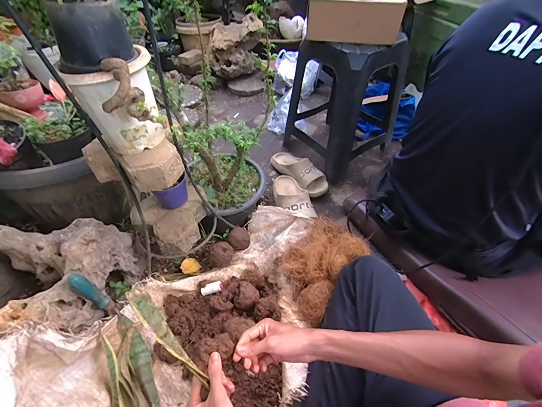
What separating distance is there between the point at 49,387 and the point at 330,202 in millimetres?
857

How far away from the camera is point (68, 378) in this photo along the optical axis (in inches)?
19.76

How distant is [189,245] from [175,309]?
165 millimetres

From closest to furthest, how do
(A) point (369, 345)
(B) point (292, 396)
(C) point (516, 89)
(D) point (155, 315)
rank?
1. (D) point (155, 315)
2. (A) point (369, 345)
3. (C) point (516, 89)
4. (B) point (292, 396)

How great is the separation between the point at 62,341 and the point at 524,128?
2.877 ft

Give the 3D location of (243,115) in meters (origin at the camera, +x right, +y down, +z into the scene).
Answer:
(-0.151, -0.477, 1.476)

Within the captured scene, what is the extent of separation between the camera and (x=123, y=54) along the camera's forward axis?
1.411 ft

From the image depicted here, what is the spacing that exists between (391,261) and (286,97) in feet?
2.880

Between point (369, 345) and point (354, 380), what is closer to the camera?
point (369, 345)

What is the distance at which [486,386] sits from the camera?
0.352m

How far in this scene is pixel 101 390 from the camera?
520 mm

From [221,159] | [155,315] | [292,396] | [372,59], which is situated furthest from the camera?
[221,159]

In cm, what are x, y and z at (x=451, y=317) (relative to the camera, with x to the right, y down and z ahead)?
(42.6, 27.0, 63.9)

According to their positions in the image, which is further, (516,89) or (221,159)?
(221,159)

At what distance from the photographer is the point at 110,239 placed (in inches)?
24.54

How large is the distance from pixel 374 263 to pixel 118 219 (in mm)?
740

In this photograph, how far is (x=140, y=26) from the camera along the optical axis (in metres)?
1.848

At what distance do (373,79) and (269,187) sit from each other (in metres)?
1.154

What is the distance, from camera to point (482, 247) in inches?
24.29

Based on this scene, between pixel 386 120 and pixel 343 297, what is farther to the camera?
pixel 386 120

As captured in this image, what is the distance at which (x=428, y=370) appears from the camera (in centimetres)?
37.7

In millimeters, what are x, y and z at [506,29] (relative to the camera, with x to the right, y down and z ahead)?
(392, -289, 452)

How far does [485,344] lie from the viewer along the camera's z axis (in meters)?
0.365
